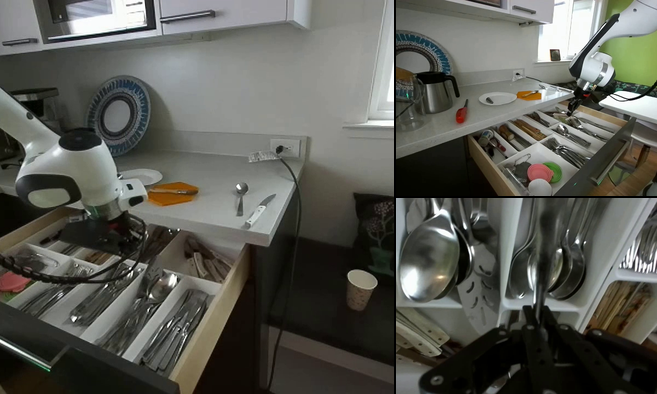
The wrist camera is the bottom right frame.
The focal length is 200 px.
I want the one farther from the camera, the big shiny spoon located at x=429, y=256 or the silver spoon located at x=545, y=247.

the big shiny spoon

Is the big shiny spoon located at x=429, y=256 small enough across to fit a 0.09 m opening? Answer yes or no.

yes

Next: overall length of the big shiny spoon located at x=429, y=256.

0.091 m, roughly.

